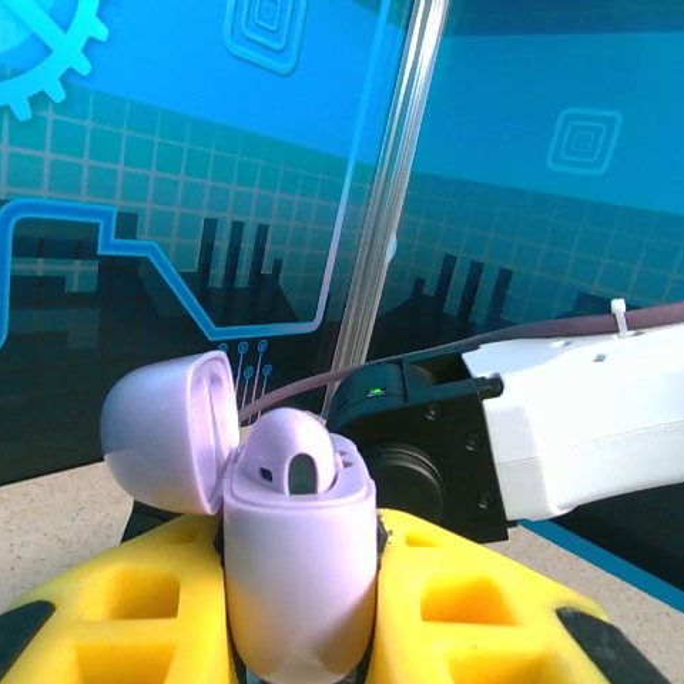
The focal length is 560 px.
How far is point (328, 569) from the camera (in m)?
0.071
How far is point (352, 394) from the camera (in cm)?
22.2
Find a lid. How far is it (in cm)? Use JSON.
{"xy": [170, 413], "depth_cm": 7.9}
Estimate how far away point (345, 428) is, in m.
0.194
